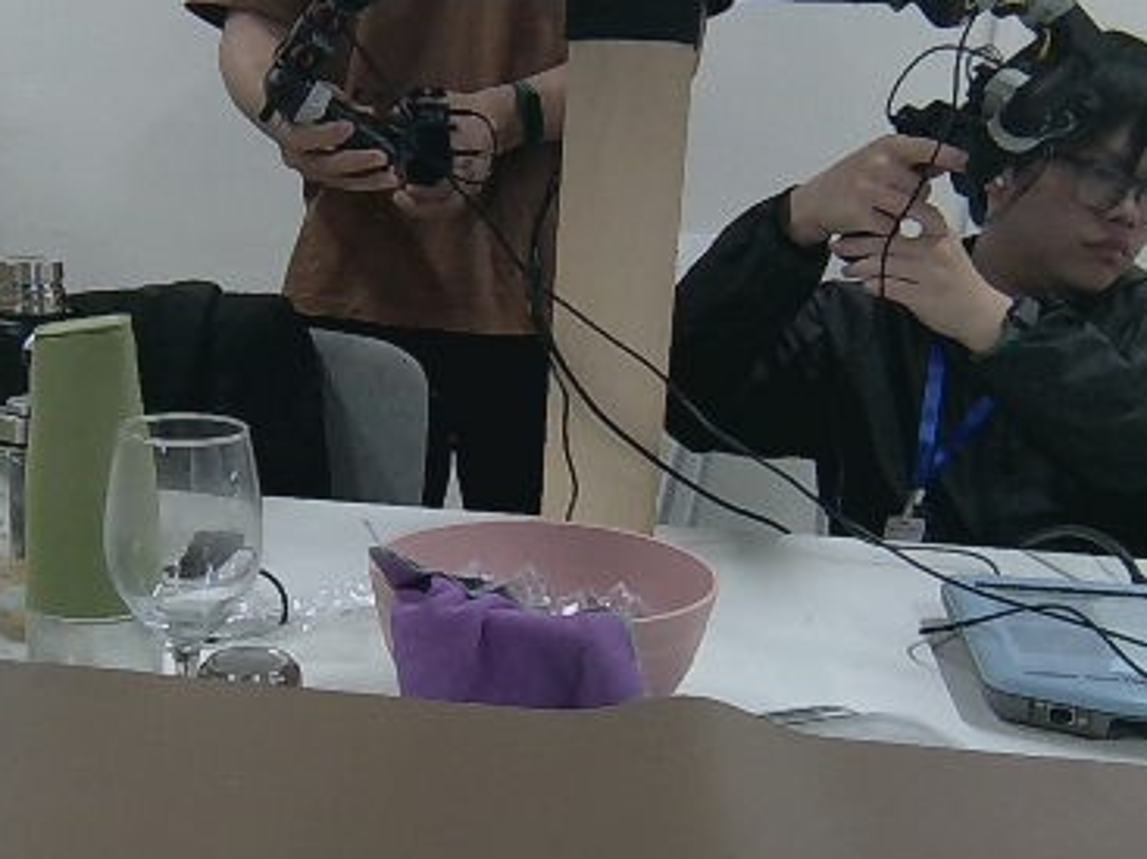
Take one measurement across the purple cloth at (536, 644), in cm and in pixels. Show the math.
Physical span ≈ 12.2 cm
Edges: (393, 627), (635, 657)
Span in the image = √((635 - 393)² + (657 - 627)²) = 244 px
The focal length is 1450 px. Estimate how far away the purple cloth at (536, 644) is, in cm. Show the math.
Depth = focal length · physical span / span in the image = 1450 · 12.2 / 244 = 72.5 cm
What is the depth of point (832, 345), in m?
1.43
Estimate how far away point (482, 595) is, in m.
0.76
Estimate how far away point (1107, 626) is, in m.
0.97
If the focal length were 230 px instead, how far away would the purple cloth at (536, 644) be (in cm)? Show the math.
Depth = focal length · physical span / span in the image = 230 · 12.2 / 244 = 11.5 cm
